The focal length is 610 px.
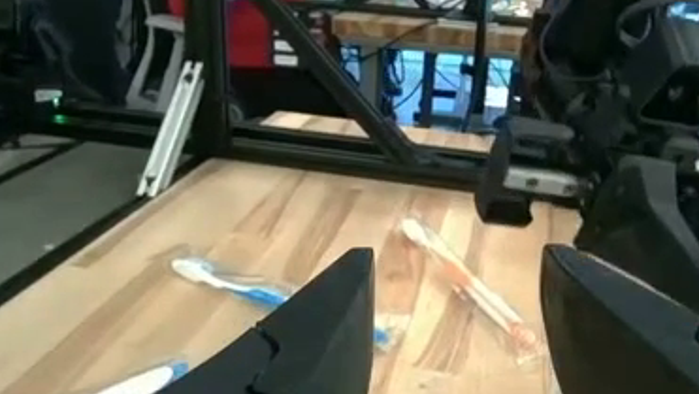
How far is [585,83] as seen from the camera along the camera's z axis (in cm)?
34.8

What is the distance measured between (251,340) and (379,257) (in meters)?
0.439

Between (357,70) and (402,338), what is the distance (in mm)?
1373

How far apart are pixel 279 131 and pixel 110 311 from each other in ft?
1.114

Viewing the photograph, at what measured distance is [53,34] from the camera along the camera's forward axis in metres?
0.755

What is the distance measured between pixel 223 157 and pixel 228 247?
20.1 centimetres

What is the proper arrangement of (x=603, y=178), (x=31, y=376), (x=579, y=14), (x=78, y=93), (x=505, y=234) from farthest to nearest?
(x=78, y=93) → (x=505, y=234) → (x=31, y=376) → (x=579, y=14) → (x=603, y=178)

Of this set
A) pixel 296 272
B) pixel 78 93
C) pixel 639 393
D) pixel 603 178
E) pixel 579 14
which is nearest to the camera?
pixel 639 393

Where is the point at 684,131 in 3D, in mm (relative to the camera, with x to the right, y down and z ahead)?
(171, -33, 296)

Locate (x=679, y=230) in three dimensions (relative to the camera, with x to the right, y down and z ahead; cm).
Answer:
(14.1, 1.5, 25.0)

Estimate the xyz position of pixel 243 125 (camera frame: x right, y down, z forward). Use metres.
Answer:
(-0.122, -0.085, 0.737)

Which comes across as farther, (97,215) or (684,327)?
(97,215)

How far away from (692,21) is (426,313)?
10.13 inches

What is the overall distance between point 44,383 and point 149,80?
2084 mm

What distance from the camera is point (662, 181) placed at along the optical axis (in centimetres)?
26.8

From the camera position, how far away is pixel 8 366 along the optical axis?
388 mm

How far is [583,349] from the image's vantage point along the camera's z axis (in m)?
0.086

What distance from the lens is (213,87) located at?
665mm

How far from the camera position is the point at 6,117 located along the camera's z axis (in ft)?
2.511

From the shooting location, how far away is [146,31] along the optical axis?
2.297 metres

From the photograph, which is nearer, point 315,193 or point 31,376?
point 31,376

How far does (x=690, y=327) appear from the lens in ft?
0.232

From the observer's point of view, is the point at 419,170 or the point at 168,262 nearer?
the point at 168,262
